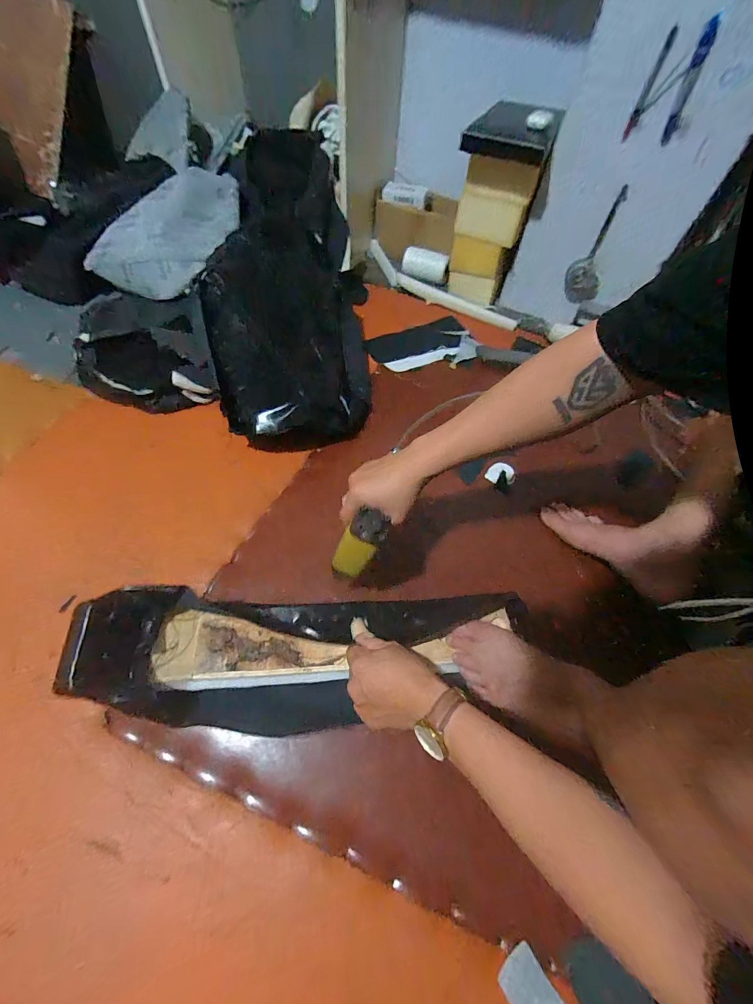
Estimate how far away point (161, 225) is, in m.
0.77
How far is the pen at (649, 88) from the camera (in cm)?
67.5
